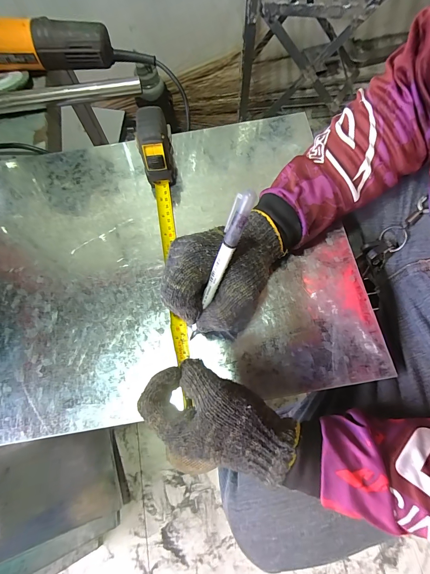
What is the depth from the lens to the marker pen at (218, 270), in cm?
26.1
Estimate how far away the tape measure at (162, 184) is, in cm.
33.1
